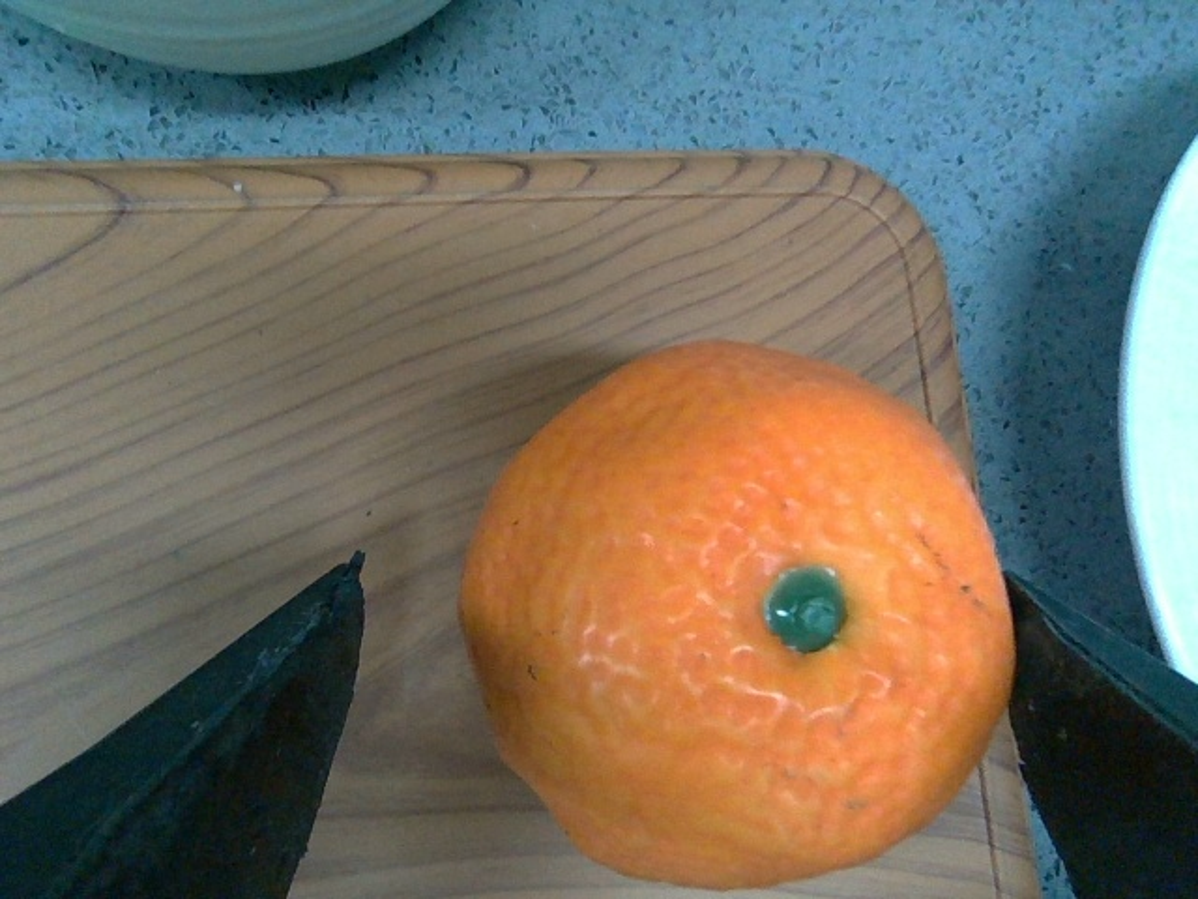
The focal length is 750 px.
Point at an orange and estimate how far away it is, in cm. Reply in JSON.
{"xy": [725, 486], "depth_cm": 7.7}
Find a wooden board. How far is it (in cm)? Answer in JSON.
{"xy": [276, 366], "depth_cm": 14.0}
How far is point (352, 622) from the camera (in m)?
0.097
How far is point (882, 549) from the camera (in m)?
0.078
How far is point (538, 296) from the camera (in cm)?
15.0
